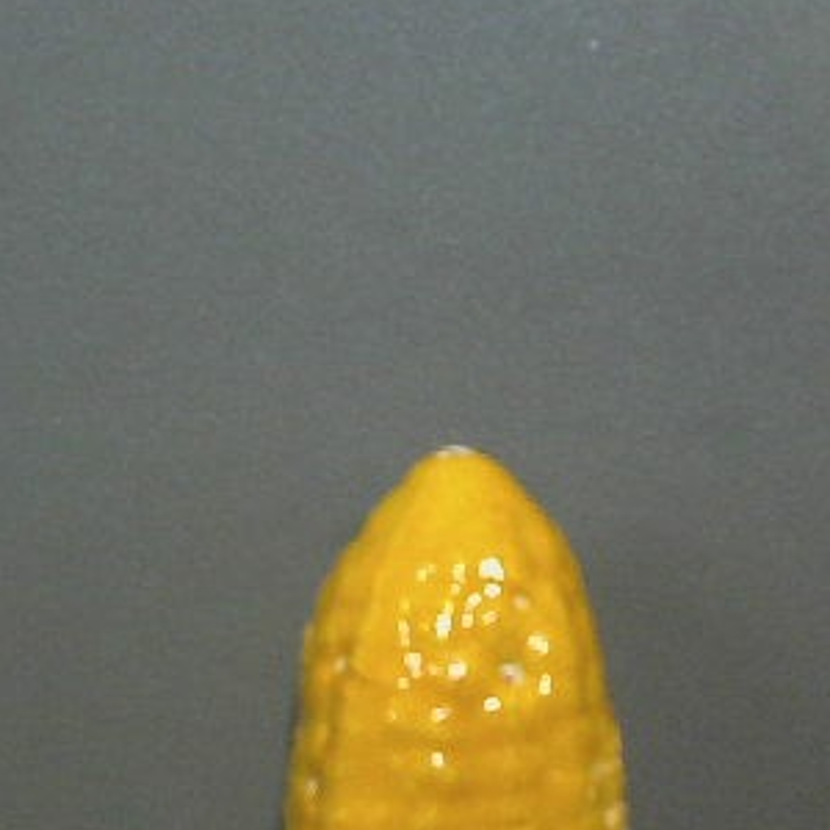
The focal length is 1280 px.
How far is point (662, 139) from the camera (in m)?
0.17
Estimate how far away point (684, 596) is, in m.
0.17
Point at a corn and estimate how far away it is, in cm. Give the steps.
Location: (455, 778)
Endpoints: (290, 775), (622, 770)
Span in the image = sqrt((622 - 290)**2 + (775 - 770)**2) = 332 px
True span ~ 3.7 cm
Distance from the camera = focal length * true span / span in the image = 1280 * 3.7 / 332 = 14.3 cm
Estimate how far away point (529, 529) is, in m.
0.14
